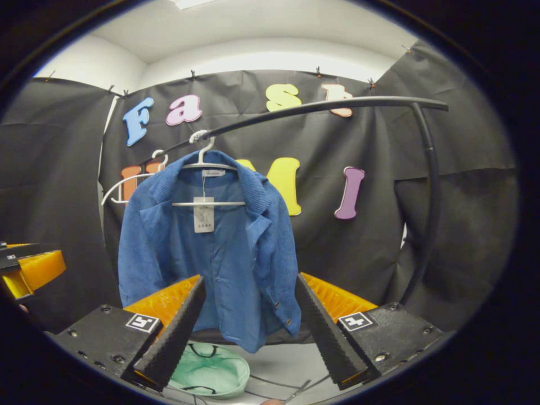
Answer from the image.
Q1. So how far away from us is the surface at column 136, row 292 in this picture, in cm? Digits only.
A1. 30.6

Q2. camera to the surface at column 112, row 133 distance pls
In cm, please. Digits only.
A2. 71.0

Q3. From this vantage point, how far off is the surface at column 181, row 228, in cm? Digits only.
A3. 38.4

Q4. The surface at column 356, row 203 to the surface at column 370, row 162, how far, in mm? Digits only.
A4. 278

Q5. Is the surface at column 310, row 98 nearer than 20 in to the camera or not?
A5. Nope.

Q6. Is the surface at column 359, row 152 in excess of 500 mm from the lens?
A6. Yep.

